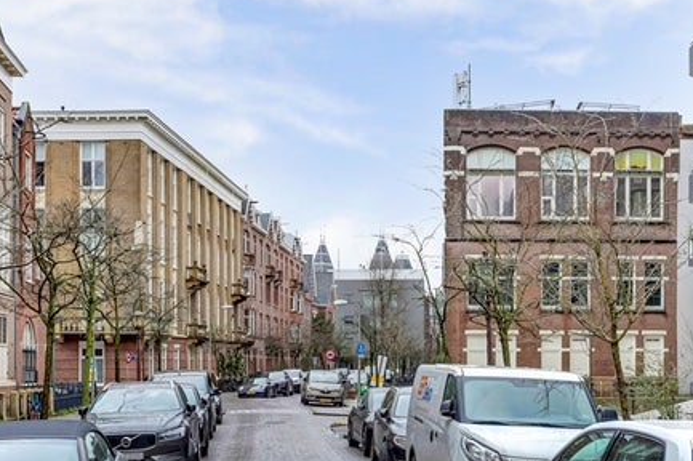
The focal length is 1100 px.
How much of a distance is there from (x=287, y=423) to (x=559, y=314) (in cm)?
1698

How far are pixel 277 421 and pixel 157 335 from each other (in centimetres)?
1754

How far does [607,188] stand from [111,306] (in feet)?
75.6

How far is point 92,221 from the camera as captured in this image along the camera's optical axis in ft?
113

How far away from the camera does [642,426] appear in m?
7.14

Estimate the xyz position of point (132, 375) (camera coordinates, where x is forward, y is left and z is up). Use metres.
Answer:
(58.94, 11.40, -7.70)

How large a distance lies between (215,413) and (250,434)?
188cm

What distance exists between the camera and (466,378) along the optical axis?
13.2m

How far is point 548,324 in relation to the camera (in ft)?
160

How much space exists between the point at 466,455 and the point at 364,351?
2937 centimetres

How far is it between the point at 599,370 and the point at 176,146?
3313cm

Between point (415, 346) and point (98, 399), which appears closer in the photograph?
point (98, 399)

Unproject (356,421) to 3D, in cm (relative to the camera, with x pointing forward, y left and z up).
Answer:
(2447, -21, -423)

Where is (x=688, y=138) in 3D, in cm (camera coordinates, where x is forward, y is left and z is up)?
(5106, -1593, 428)

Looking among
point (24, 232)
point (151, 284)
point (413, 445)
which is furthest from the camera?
point (151, 284)

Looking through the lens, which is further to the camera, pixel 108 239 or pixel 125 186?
pixel 125 186

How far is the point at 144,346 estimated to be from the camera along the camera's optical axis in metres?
59.9

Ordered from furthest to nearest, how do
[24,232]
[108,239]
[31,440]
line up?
1. [108,239]
2. [24,232]
3. [31,440]

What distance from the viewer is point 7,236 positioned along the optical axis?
1502 inches

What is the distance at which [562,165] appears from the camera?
154 feet

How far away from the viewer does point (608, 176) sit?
4428cm

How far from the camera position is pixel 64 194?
61350mm

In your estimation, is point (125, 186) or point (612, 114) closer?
point (612, 114)
